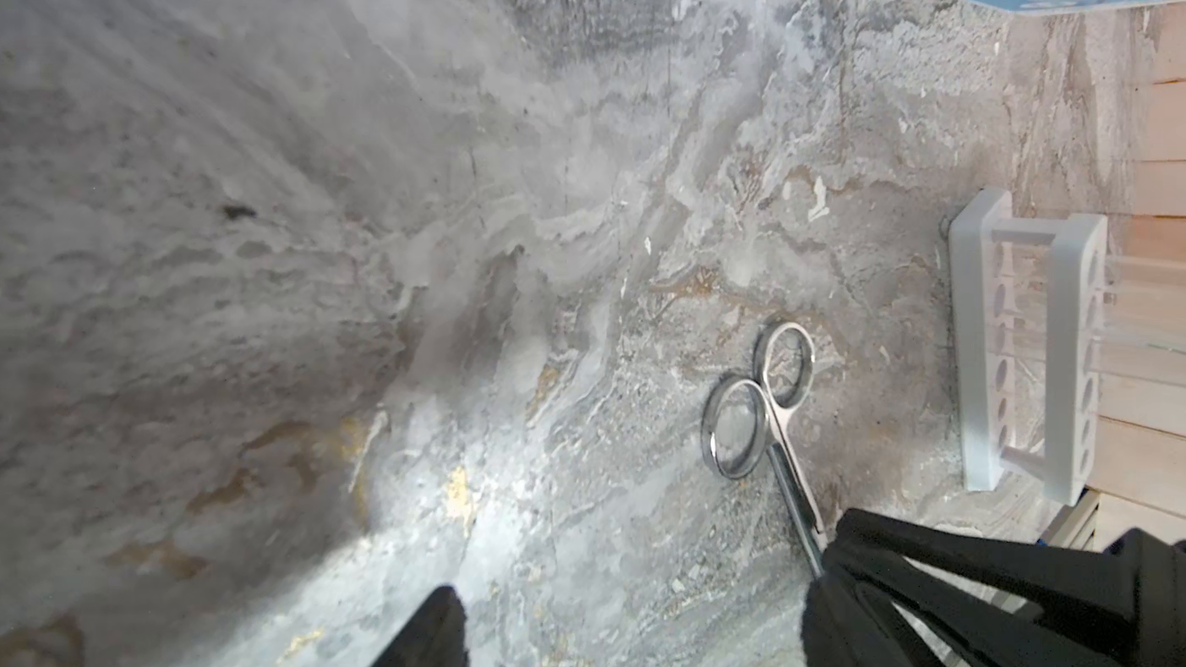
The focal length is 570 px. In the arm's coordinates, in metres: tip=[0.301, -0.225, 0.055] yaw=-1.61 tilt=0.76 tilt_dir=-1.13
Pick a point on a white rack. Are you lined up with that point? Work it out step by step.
White rack: pixel (981, 338)
Where the gripper would land, going straight down: (501, 511)
Offset right in the picture ~ 0.251 m
Offset up in the picture ~ 0.002 m
Picture right, in the arm's axes = (cos(yaw), sin(yaw)) = (cos(-1.61), sin(-1.61)) = (-0.039, -0.999)
Picture up, in the arm's axes = (-sin(yaw), cos(yaw)) = (0.999, -0.039)
Move = offset right * picture right + offset up * picture up = 0.251 * (-0.039, -0.999) + 0.002 * (0.999, -0.039) = (-0.008, -0.251) m
Target = tip + move = (0.301, -0.225) + (-0.008, -0.251) = (0.293, -0.476) m
Length of the move = sqrt((-0.008)**2 + (-0.251)**2) = 0.251 m
Lined up (within 0.02 m)? 0.251 >= 0.02, so no
